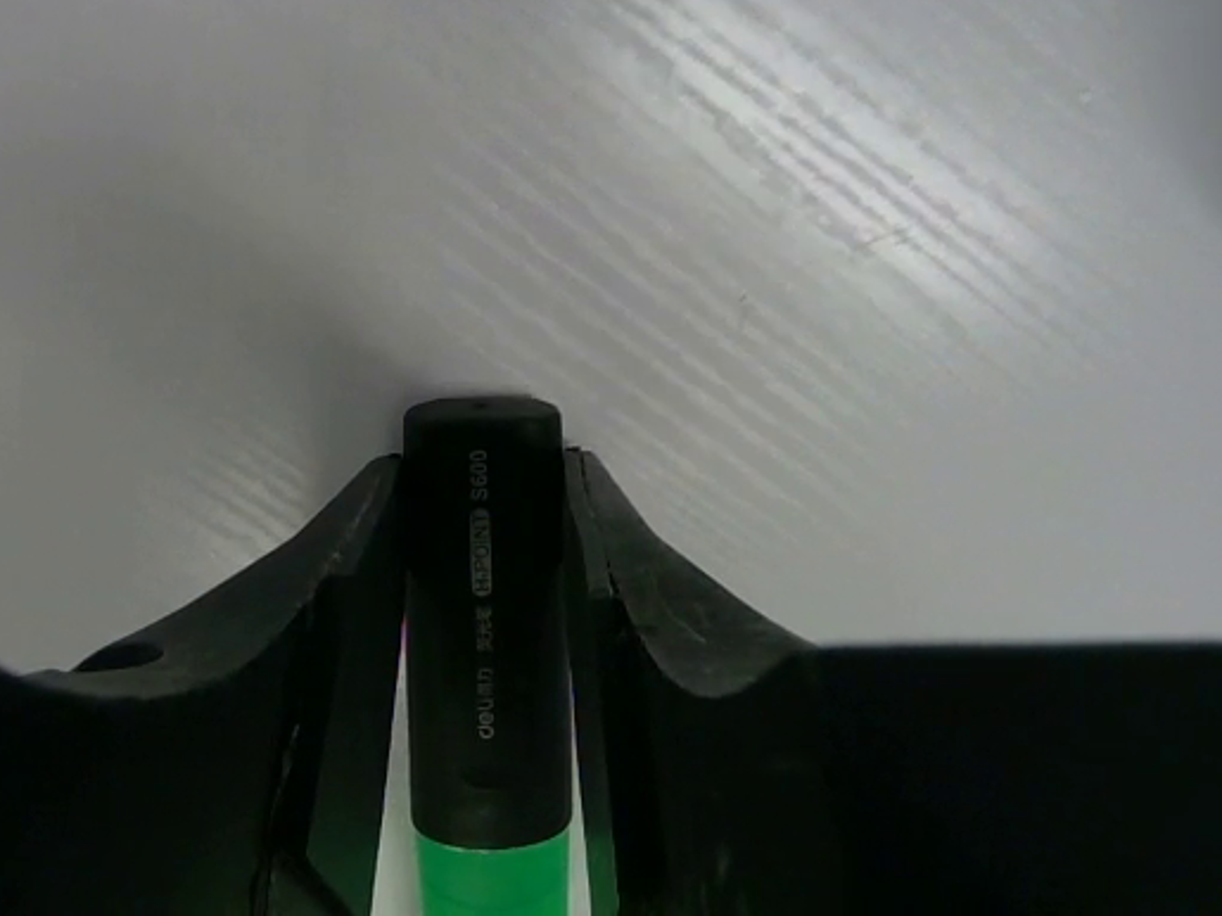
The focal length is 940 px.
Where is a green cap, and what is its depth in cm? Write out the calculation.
Location: (463, 869)
Edge pixels: (421, 874), (568, 874)
Span in pixels = 568 - 421 = 147 px
Physical span ~ 2.3 cm
Depth = focal length * physical span / span in pixels = 940 * 2.3 / 147 = 14.7 cm
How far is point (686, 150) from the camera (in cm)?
14.4
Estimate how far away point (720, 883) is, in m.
0.047
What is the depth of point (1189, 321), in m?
0.160
